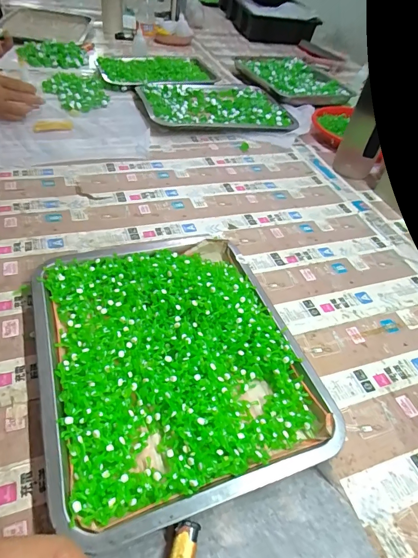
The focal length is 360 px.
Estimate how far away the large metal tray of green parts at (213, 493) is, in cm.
39.0
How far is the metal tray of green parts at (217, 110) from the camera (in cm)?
87.9
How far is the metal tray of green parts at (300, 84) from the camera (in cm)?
106.9
